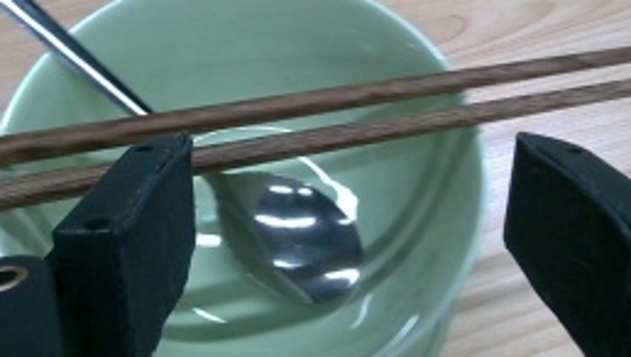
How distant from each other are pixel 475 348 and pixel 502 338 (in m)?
0.010

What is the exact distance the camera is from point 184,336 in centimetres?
16.6

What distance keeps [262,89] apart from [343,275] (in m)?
0.068

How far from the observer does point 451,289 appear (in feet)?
0.383

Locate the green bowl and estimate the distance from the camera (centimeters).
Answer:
(419, 213), 15.8 centimeters

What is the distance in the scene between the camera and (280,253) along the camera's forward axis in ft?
0.511

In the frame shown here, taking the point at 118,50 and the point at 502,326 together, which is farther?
the point at 502,326

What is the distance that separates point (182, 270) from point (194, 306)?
0.087m

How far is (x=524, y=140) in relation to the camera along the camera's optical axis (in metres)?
0.096

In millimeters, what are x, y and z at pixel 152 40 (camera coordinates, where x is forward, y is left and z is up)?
(157, 49, 42)

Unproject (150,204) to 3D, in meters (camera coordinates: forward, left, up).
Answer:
(0.076, 0.024, -0.004)

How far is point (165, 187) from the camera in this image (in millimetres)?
83

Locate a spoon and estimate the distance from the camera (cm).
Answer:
[297, 238], 15.9 cm

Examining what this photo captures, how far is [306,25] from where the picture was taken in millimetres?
165

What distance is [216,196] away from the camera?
0.160 metres

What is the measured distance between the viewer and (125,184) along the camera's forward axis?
0.259ft

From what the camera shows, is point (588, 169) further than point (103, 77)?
No

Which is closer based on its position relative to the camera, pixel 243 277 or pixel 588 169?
pixel 588 169

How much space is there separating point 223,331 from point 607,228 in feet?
0.404
